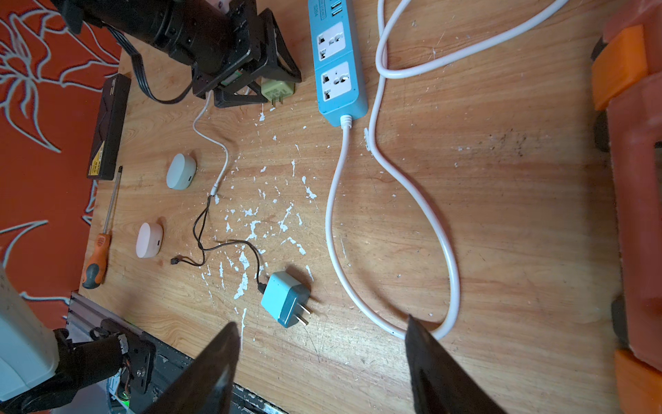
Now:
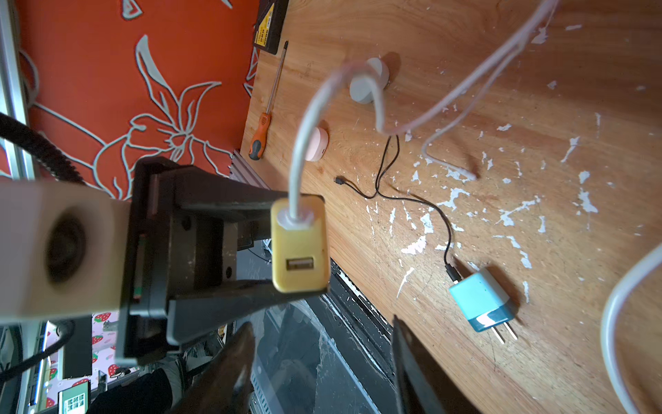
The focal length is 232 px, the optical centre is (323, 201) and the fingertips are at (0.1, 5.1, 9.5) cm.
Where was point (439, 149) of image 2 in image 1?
[236, 199]
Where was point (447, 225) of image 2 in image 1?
[255, 253]
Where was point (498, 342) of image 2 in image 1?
[312, 330]
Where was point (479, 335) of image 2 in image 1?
[299, 336]
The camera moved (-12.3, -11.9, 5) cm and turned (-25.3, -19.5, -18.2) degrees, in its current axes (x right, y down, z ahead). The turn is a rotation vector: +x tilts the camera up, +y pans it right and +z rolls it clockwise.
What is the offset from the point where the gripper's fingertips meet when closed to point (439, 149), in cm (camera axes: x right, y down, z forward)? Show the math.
Match in image 1: (236, 199)
Lens distortion: small
Without the rotation = (236, 199) rotated by (25.3, 19.5, 18.2) degrees = (336, 76)
Shift in x = 336 - 439 = -103 px
Pixels from centre = 336 - 323 = 13 px
Depth = (focal length × move right - pixels from centre × move ahead) / shift = (232 × (-12.3) - 13 × 5) / (-103) = (-2853.6 - 65) / (-103) = -2918.6 / (-103) = 28.3 cm
Right of the camera ≈ 14.1 cm
Down from the camera ≈ -6.0 cm
Offset = (right, down, depth) - fingertips = (14.1, -6.0, 28.3) - (0.1, 5.1, 9.5) = (14.0, -11.1, 18.8) cm
Between the fingers? no
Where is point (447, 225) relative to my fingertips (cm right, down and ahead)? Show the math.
Match in image 1: (255, 253)
Lens distortion: small
Without the rotation = (255, 253) rotated by (25.3, 19.5, 18.2) degrees = (339, 139)
Shift in x = 339 - 447 = -108 px
Pixels from centre = 339 - 323 = 16 px
Depth = (focal length × move right - pixels from centre × move ahead) / shift = (232 × (-12.3) - 16 × 5) / (-108) = (-2853.6 - 80) / (-108) = -2933.6 / (-108) = 27.2 cm
Right of the camera ≈ 14.6 cm
Down from the camera ≈ 2.6 cm
Offset = (right, down, depth) - fingertips = (14.6, 2.6, 27.2) - (0.1, 5.1, 9.5) = (14.5, -2.5, 17.7) cm
Between the fingers? no
